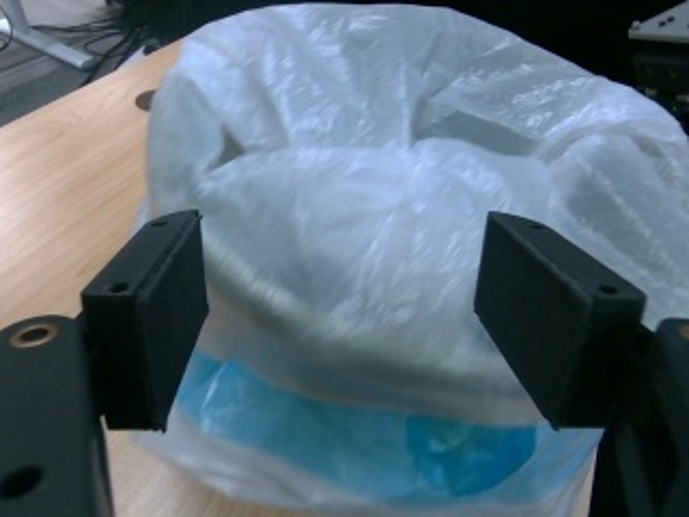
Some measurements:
Looking at this photo, would you say the spot at (13, 70) is nearer to the camera than the spot at (582, 350)? Answer: no
how far away is the spot at (134, 42) from the camera in this shot
I need it in centimetres. Leave out the unit. Answer: 179.1
the spot at (50, 244) or the spot at (9, 95) nearer to camera Answer: spot at (50, 244)
how far away is the spot at (67, 287) from the camera in this shot
I need it in centimetres. Leave out the unit. Answer: 34.2
Estimate, in the real 3D scene, the distance from the spot at (50, 244) to the spot at (582, 350). I need it in centimetres. Leave out the unit. Answer: 40.1
